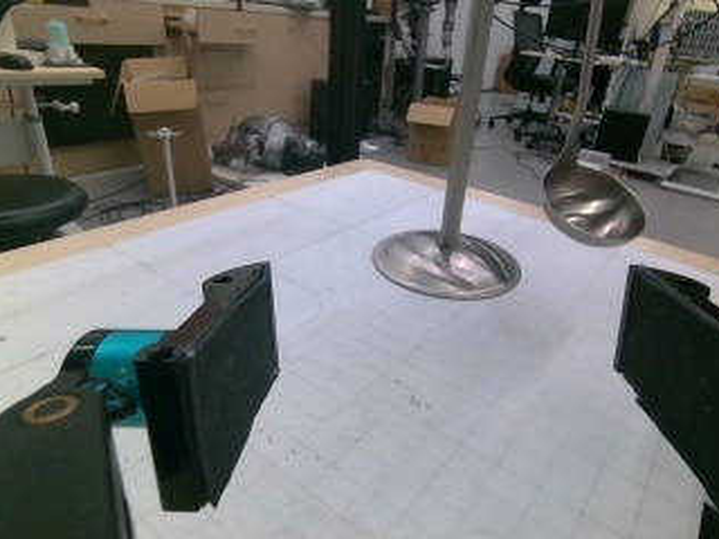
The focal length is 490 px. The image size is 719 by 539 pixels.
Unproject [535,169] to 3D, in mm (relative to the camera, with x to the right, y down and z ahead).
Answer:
(1146, -649, 3077)

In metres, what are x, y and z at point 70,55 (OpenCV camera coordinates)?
(-0.846, -0.633, 1.503)

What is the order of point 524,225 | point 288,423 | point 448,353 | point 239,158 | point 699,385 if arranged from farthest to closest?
point 239,158
point 524,225
point 448,353
point 288,423
point 699,385

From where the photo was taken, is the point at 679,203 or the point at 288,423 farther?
the point at 679,203

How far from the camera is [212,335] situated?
0.074m

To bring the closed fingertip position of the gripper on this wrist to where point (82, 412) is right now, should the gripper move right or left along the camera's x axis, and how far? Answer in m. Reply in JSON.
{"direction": "left", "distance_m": 0.052}

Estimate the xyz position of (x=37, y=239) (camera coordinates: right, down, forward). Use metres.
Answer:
(-0.682, -0.065, 1.091)

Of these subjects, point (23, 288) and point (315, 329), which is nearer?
point (315, 329)

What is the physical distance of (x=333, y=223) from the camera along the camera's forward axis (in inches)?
21.95

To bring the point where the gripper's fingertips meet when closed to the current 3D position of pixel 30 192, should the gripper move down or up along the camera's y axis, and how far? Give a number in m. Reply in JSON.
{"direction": "up", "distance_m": 0.179}

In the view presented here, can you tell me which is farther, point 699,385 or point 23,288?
point 23,288

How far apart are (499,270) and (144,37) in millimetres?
2635

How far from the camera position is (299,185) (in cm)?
67.1

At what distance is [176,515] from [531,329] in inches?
11.06

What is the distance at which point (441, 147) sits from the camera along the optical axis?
2.972 metres

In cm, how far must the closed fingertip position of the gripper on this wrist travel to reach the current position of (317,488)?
17.9

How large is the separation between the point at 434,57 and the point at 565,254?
11.529 ft

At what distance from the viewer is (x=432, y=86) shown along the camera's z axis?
3.666 meters

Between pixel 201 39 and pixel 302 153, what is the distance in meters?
0.748

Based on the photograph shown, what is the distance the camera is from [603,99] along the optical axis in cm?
357.0

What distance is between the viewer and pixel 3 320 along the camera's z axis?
371 millimetres

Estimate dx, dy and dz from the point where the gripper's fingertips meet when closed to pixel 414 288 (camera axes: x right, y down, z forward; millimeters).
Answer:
(30, 10, 319)

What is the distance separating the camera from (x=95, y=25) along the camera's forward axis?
2335 mm

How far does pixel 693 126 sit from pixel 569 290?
159.98 inches

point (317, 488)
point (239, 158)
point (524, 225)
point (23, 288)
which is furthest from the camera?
point (239, 158)

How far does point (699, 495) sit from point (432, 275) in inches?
10.28

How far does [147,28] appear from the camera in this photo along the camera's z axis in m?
2.501
